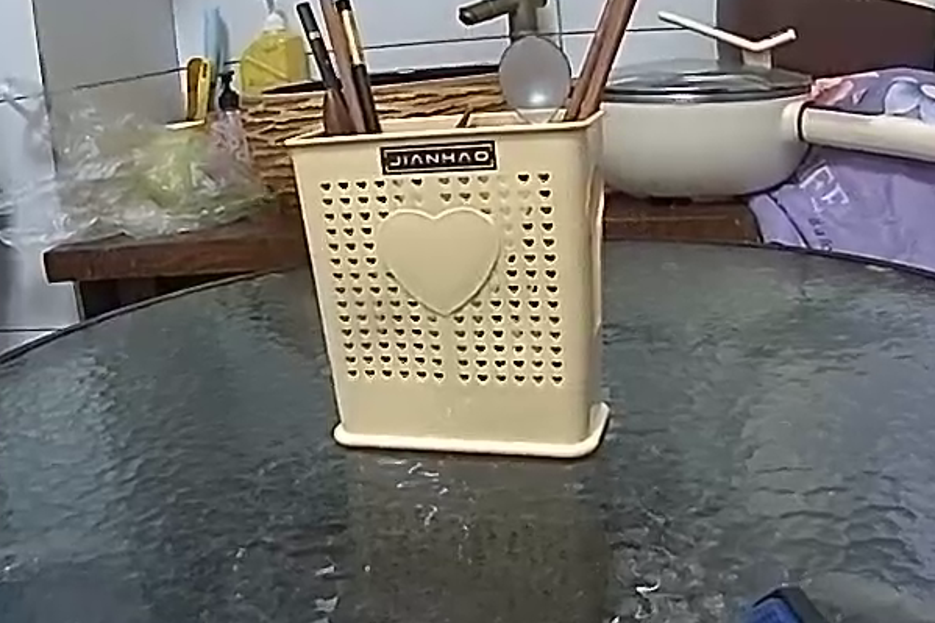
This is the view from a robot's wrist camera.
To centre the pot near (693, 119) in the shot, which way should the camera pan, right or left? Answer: right
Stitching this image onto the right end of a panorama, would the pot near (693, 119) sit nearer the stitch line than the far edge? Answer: no
